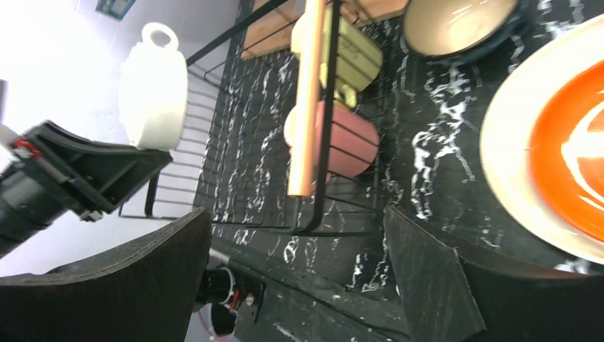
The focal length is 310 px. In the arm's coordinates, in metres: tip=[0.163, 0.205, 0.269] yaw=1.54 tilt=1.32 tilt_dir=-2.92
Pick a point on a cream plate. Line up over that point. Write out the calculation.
Cream plate: pixel (507, 142)
Going straight down, the gripper lands at: (472, 248)
Error right in the image ≈ 0.059 m
Error up in the image ≈ 0.091 m
Image right, in the arm's axes = (cos(yaw), sin(yaw)) = (cos(1.54), sin(1.54)) = (0.031, 1.000)
Image up, in the arm's axes = (-sin(yaw), cos(yaw)) = (-1.000, 0.031)
Move = error right × image right + error up × image up = 0.059 × (0.031, 1.000) + 0.091 × (-1.000, 0.031) = (-0.089, 0.062) m
New position = tip + move = (0.163, 0.205) + (-0.089, 0.062) = (0.074, 0.267) m
Length of the move = √((-0.089)² + 0.062²) = 0.108 m
Lined up before the move (within 0.02 m)? 0.108 ≥ 0.02, so no
